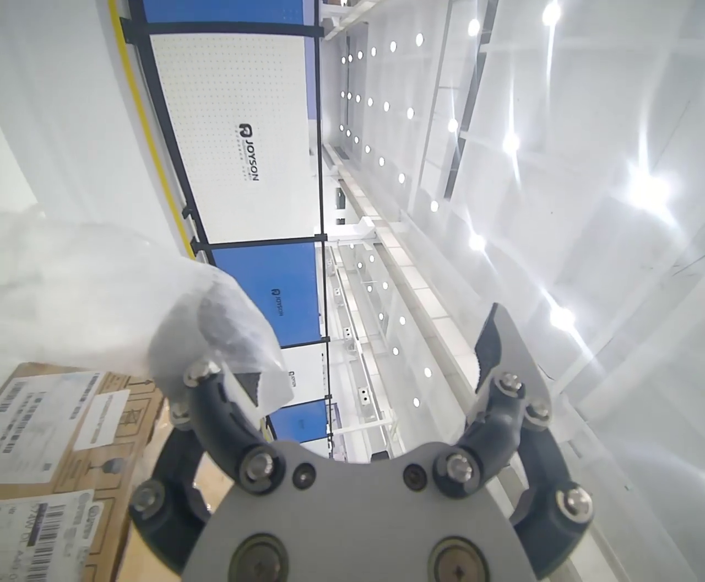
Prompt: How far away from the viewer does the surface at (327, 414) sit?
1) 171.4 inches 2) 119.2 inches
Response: 1

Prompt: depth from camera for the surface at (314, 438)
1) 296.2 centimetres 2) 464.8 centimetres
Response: 2

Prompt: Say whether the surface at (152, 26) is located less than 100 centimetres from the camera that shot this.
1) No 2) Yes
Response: 1

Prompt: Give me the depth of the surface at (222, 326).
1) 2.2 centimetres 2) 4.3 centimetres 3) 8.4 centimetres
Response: 3

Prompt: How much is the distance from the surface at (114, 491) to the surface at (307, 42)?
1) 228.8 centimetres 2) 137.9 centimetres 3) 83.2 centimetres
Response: 1

